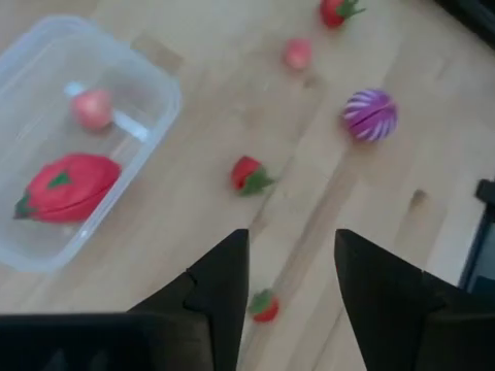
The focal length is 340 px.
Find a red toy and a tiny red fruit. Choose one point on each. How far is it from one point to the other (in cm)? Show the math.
Red toy: at (67, 188), depth: about 23.7 cm
Tiny red fruit: at (262, 305), depth: about 28.9 cm
Offset in the image plane: about 17.2 cm
Depth offset = 28.9 - 23.7 = 5.2 cm
Distance = sqrt(offset in the image plane^2 + depth offset^2) = sqrt(17.2^2 + 5.2^2) = 18.0 cm
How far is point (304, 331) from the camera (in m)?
0.308
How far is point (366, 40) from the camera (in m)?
0.398
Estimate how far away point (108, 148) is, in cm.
29.4
